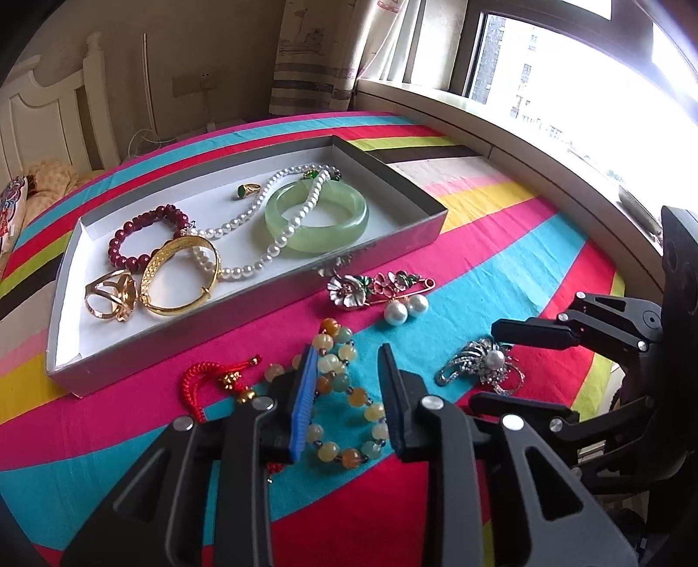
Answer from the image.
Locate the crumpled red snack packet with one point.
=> I can't tell, because I don't see any crumpled red snack packet.
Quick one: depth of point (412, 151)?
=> About 13.9 inches.
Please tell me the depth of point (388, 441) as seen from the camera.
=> About 4.5 inches.
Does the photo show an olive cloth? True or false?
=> False.
